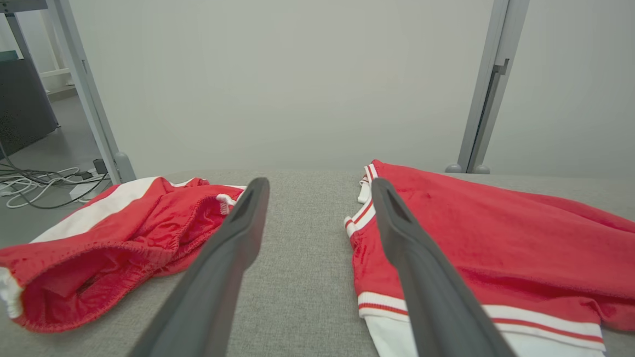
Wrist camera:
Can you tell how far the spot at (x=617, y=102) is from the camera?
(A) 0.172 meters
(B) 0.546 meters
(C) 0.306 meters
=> (B)
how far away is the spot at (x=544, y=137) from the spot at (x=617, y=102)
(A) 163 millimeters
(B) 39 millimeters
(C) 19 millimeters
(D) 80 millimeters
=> (A)
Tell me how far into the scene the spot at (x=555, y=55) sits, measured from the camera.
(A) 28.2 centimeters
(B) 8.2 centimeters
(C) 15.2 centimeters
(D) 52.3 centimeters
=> (D)
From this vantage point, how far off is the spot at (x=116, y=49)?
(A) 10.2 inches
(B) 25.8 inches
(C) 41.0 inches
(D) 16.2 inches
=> (B)
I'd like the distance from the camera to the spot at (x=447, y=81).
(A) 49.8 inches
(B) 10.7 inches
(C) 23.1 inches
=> (C)
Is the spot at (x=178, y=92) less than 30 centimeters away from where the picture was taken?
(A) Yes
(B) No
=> (B)
